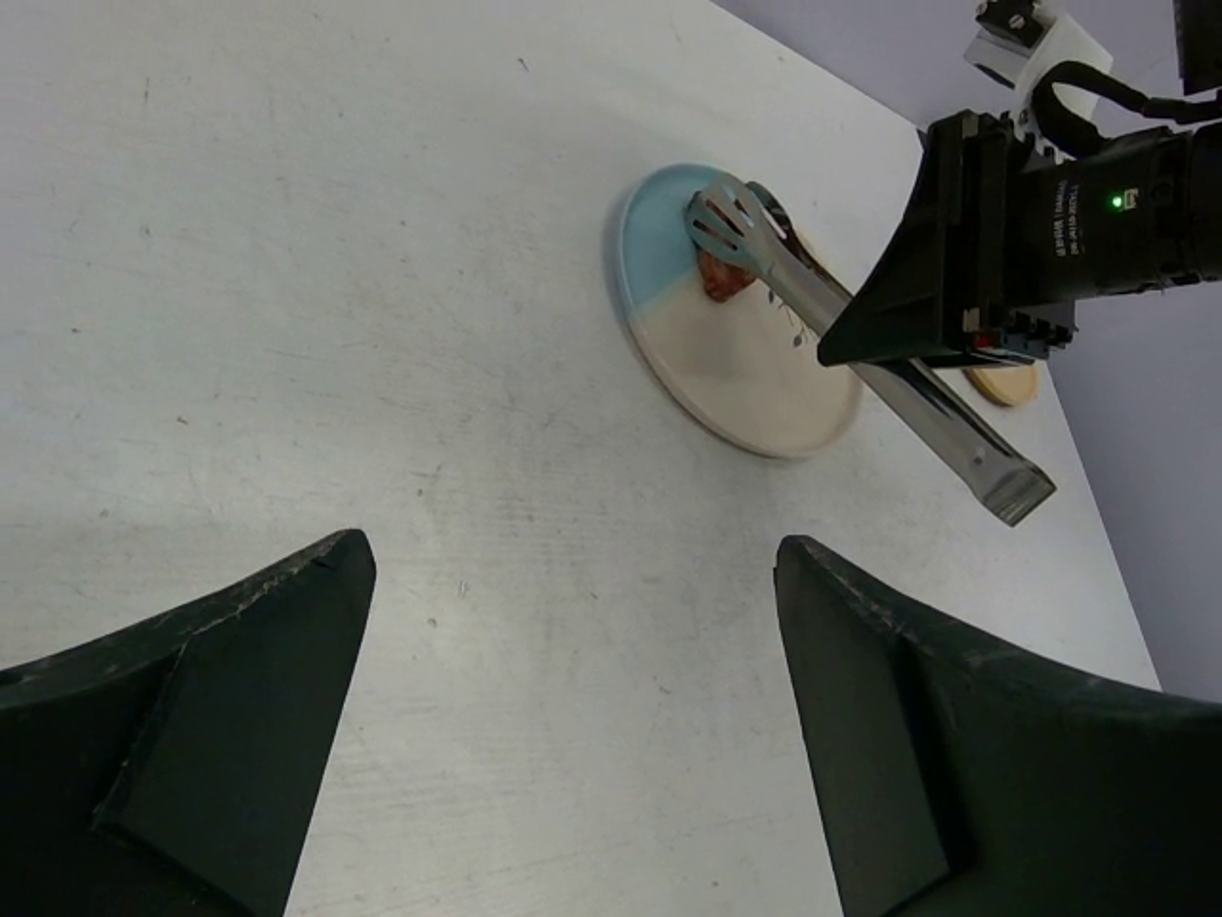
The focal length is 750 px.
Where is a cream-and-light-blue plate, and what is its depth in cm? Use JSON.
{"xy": [736, 362], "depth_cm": 46.0}
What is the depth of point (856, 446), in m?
0.514
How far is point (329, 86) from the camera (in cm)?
36.9
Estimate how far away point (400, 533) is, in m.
0.311
